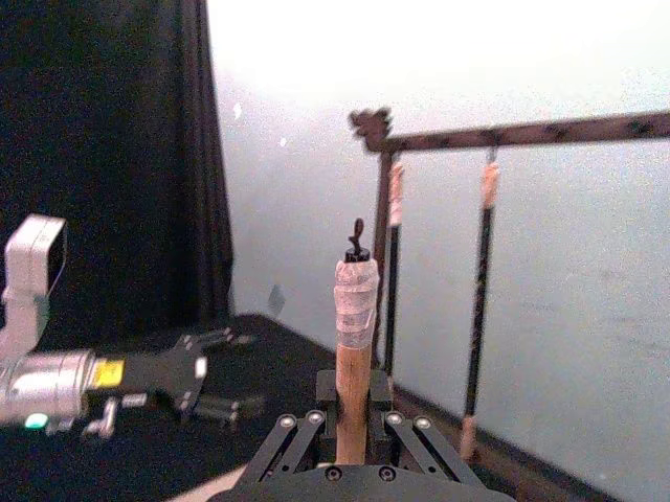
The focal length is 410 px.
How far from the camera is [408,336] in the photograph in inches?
23.44

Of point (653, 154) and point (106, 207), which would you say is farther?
point (106, 207)

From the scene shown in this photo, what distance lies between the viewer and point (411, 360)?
23.42 inches

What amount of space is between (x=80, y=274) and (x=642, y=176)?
0.966m

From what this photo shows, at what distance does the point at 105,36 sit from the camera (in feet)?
2.786

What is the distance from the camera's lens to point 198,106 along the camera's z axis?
958 millimetres

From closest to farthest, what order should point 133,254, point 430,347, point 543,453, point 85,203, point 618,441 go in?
point 618,441 → point 543,453 → point 430,347 → point 85,203 → point 133,254

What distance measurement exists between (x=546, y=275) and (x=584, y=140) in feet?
0.752

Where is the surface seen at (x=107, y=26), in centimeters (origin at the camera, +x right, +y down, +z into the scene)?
(-46.9, -46.9, 85.0)

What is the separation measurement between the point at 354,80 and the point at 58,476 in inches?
24.74

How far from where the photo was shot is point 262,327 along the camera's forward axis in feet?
2.774

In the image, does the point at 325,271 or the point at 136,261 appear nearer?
the point at 325,271

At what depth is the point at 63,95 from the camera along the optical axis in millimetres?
818

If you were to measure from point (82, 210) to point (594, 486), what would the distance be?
967mm

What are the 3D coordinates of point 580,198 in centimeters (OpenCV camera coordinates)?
(24.1, -5.2, 39.8)

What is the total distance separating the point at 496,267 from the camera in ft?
1.563

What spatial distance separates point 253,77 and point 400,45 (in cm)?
40.0

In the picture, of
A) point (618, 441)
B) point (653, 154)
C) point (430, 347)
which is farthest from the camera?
point (430, 347)

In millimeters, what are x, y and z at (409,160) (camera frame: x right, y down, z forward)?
(104, -123, 557)

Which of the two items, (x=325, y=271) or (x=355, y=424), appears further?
(x=325, y=271)

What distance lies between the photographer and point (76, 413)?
0.337 metres

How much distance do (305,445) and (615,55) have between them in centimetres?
42.4

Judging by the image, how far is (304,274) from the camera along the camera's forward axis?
790mm
